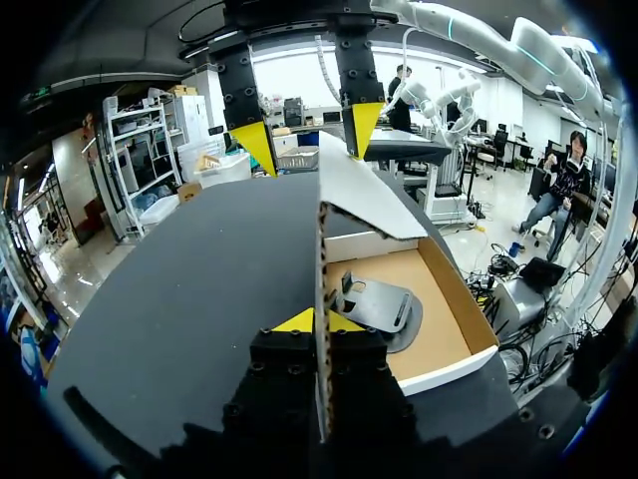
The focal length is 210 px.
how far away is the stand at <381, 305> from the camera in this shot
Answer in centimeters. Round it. around 18 centimeters
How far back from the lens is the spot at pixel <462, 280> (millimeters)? around 170 millimeters
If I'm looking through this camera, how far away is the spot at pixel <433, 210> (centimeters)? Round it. around 156 centimeters
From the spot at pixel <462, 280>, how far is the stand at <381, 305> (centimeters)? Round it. around 9 centimeters
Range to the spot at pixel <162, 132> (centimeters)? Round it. around 262 centimeters
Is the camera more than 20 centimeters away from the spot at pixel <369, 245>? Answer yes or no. yes
